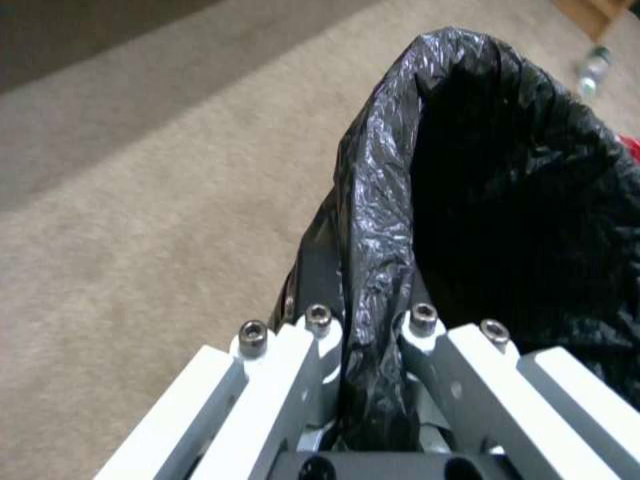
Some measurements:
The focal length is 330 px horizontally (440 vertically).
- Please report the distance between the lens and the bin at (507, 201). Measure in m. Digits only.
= 0.21
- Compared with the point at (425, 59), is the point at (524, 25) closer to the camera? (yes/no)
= no
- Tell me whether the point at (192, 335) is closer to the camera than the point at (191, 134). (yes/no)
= yes
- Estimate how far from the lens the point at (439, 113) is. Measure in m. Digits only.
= 0.16
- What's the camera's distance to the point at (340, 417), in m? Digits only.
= 0.09
